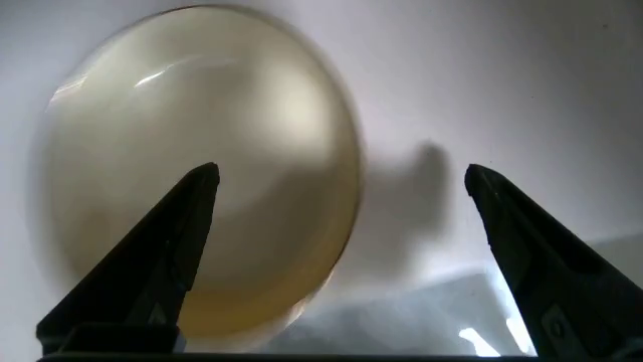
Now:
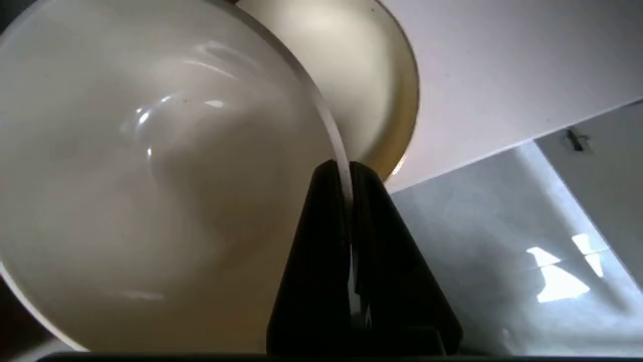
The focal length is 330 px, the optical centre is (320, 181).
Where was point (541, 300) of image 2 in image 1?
out of view
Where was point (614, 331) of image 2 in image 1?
out of view
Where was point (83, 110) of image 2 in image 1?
out of view
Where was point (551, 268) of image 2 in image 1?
out of view
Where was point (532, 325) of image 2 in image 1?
out of view
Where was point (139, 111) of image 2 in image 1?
out of view
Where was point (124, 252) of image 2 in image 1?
out of view
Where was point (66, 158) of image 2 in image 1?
out of view
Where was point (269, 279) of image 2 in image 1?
out of view
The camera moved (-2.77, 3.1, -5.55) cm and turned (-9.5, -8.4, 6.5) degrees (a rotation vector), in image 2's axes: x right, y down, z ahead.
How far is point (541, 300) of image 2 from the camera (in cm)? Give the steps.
Match in image 1: out of view, so can't triangulate
Depth by eye ≈ 57.7 cm
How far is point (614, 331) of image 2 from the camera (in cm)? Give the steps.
Match in image 1: out of view, so can't triangulate
Depth by eye ≈ 55.7 cm
